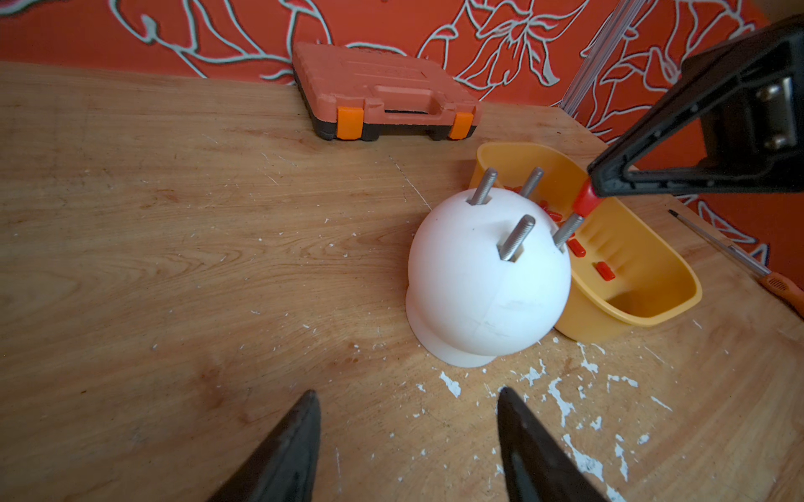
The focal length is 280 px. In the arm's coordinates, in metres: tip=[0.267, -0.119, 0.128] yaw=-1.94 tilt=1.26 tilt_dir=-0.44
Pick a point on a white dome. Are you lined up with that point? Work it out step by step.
White dome: pixel (482, 283)
Going straight down, the gripper lands at: (365, 463)
Error right in the image ~ 0.050 m
Error up in the image ~ 0.069 m
Image right, in the arm's axes = (cos(yaw), sin(yaw)) = (cos(-1.94), sin(-1.94)) = (-0.361, -0.933)
Image up, in the arm's axes = (-sin(yaw), cos(yaw)) = (0.933, -0.361)
Move = error right * image right + error up * image up = 0.050 * (-0.361, -0.933) + 0.069 * (0.933, -0.361) = (0.046, -0.072) m
Target = tip + move = (0.267, -0.119) + (0.046, -0.072) = (0.313, -0.191) m
Distance to move = sqrt(0.046**2 + (-0.072)**2) = 0.085 m
Lined up (within 0.02 m)? 0.085 >= 0.02, so no
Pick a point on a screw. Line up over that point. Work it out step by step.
Screw: pixel (568, 231)
Going straight down, the gripper lands at: (365, 463)
Error right in the image ~ 0.097 m
Error up in the image ~ 0.093 m
Image right, in the arm's axes = (cos(yaw), sin(yaw)) = (cos(-1.94), sin(-1.94)) = (-0.361, -0.933)
Image up, in the arm's axes = (-sin(yaw), cos(yaw)) = (0.933, -0.361)
Move = error right * image right + error up * image up = 0.097 * (-0.361, -0.933) + 0.093 * (0.933, -0.361) = (0.052, -0.124) m
Target = tip + move = (0.267, -0.119) + (0.052, -0.124) = (0.319, -0.243) m
Distance to move = sqrt(0.052**2 + (-0.124)**2) = 0.134 m
Already lined up (within 0.02 m)? 0.134 >= 0.02, so no
